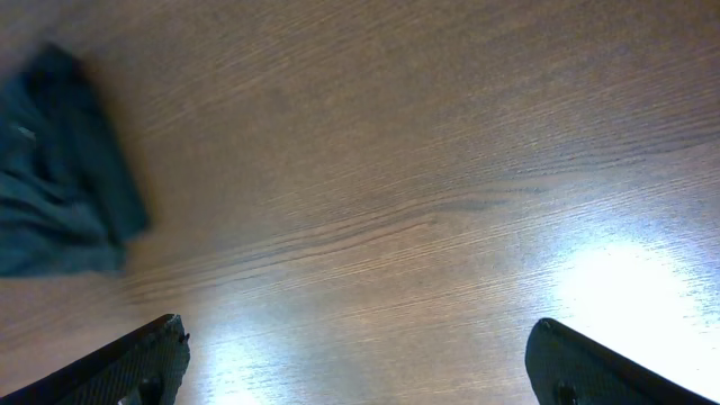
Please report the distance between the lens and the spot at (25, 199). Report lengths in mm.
Its depth is about 409 mm.

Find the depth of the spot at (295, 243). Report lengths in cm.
Maybe 37.3 cm.

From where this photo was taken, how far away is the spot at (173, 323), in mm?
91 mm.

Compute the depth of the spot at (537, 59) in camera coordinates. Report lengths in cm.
Looks like 29.0 cm.

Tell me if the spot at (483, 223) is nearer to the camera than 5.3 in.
no

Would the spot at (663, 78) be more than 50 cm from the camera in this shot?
no

